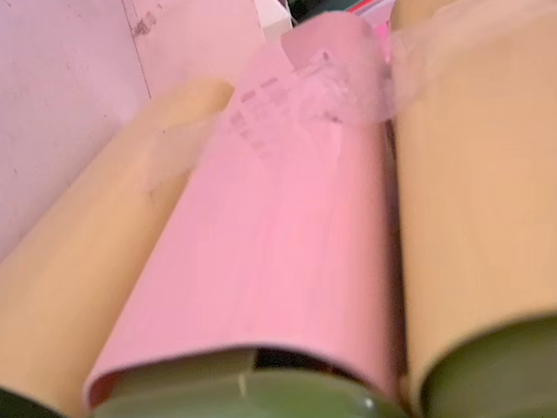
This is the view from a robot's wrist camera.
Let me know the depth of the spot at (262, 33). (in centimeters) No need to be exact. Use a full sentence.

The depth of the spot at (262, 33) is 31cm.

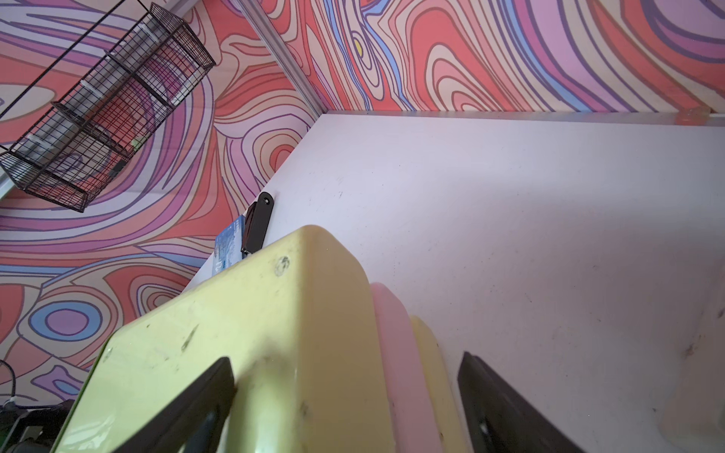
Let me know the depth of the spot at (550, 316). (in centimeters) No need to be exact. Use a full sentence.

The depth of the spot at (550, 316) is 25cm.

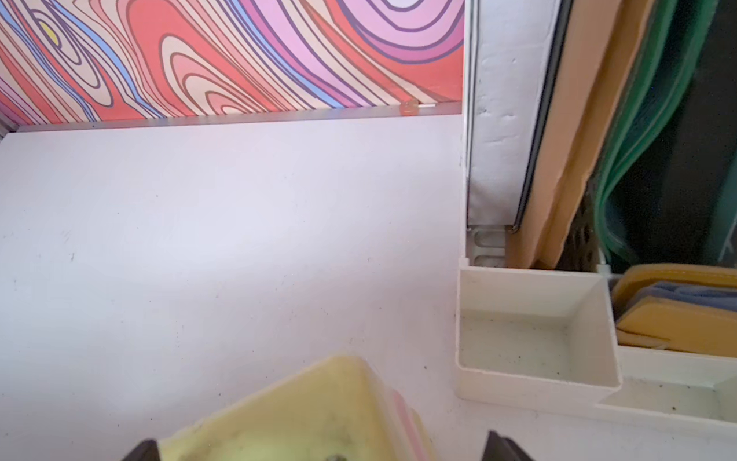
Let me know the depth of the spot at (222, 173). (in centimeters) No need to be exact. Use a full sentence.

The depth of the spot at (222, 173) is 49cm.

